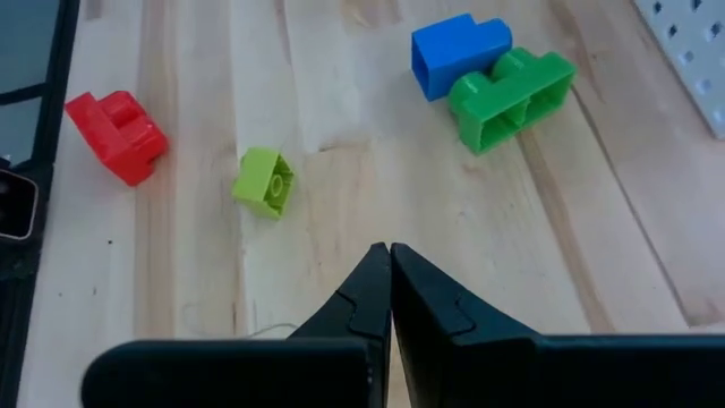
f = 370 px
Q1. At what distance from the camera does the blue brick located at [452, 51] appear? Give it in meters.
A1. Approx. 0.218 m

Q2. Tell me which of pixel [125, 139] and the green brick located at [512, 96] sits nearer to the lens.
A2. The green brick located at [512, 96]

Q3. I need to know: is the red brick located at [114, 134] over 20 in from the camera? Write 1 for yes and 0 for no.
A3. 0

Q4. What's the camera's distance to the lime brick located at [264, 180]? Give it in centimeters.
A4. Approx. 20.4 cm

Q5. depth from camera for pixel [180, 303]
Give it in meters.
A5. Approx. 0.218 m

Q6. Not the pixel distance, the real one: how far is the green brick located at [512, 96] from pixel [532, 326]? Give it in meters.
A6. Approx. 0.122 m

